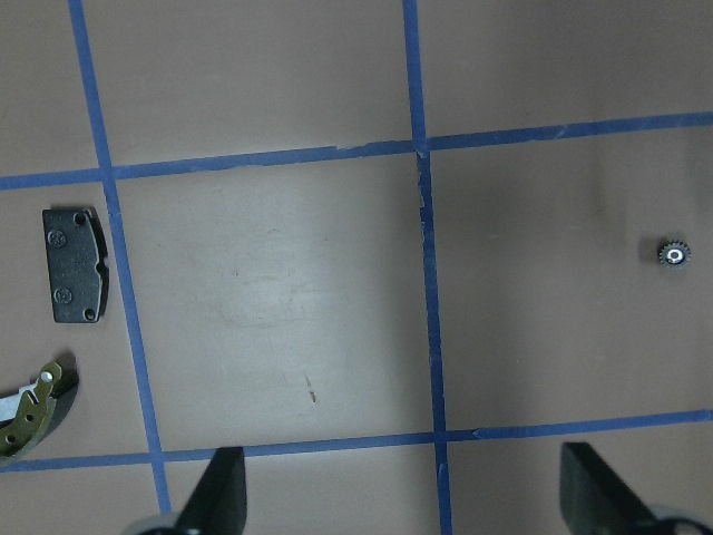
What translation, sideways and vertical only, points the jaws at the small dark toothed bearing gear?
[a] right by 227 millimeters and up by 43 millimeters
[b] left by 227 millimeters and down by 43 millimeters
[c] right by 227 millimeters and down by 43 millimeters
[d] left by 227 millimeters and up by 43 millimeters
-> a
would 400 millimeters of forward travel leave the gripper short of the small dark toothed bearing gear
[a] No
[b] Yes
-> a
